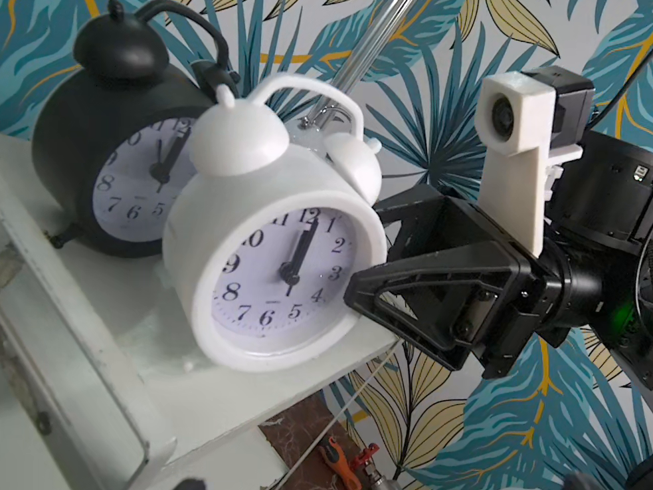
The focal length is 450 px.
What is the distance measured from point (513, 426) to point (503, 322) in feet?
2.089

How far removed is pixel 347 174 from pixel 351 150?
0.012m

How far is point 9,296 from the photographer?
18.8 centimetres

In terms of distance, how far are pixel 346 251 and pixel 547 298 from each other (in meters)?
0.113

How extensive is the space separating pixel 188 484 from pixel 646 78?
0.846 m

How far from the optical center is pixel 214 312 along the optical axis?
0.612 feet

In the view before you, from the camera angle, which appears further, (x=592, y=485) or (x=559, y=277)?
(x=559, y=277)

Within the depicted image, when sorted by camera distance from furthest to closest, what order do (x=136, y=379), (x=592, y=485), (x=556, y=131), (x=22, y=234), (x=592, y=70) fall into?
1. (x=592, y=70)
2. (x=556, y=131)
3. (x=22, y=234)
4. (x=136, y=379)
5. (x=592, y=485)

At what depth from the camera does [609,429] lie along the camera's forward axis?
68.5 centimetres

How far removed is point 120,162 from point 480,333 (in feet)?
0.626

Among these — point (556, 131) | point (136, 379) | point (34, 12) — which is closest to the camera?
point (136, 379)

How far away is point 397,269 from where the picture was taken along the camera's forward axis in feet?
0.679

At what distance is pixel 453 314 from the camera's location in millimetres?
226

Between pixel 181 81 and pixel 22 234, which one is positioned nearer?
pixel 22 234

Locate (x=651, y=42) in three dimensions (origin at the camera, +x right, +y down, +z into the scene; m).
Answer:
(0.530, -0.309, 0.661)

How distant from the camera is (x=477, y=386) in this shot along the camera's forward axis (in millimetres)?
788

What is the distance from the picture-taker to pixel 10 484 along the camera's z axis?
308mm

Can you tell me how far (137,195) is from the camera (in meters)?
0.239

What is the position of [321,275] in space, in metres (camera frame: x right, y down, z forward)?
(-0.001, 0.013, 0.207)

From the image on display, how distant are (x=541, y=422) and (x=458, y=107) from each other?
552 millimetres

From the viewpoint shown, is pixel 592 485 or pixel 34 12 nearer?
pixel 592 485

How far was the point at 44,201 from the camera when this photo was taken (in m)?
0.241

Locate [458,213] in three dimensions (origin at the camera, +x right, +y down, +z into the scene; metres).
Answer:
(0.078, -0.017, 0.253)
